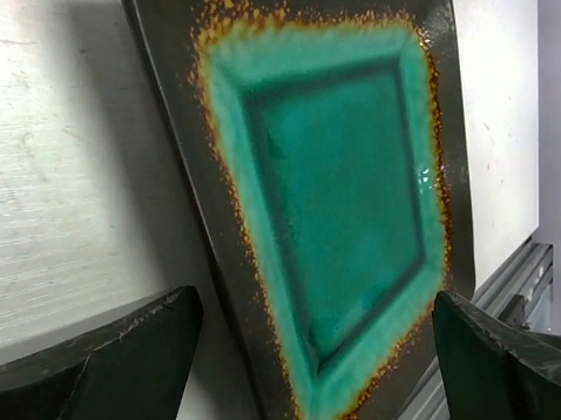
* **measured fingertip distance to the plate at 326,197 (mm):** 60
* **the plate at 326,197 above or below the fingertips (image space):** above
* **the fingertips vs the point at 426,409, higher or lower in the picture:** higher
